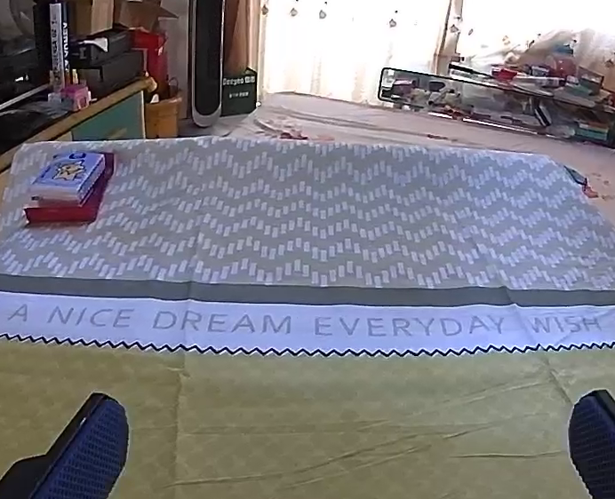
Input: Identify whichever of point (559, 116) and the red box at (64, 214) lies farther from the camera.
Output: point (559, 116)
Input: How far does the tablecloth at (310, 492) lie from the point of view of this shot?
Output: 27cm
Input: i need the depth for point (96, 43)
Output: 197cm
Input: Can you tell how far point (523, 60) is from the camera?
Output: 271cm
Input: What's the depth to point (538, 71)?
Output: 263cm
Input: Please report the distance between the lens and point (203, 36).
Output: 245cm
